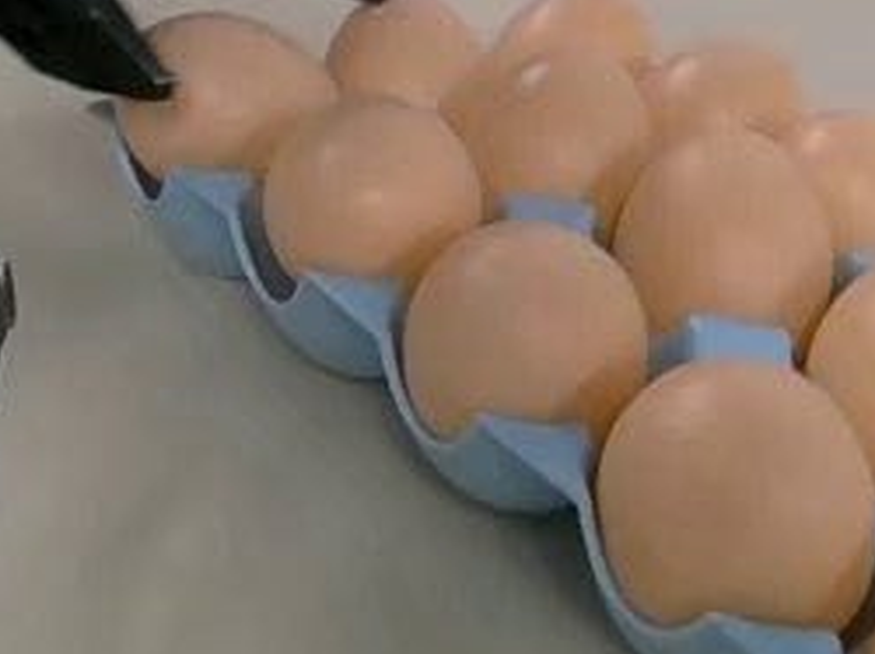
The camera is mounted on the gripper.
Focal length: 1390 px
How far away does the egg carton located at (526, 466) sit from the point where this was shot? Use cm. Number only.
21.2
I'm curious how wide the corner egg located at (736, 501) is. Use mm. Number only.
39
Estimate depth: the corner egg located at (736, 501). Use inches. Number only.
7.4
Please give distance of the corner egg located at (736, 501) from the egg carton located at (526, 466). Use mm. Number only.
36
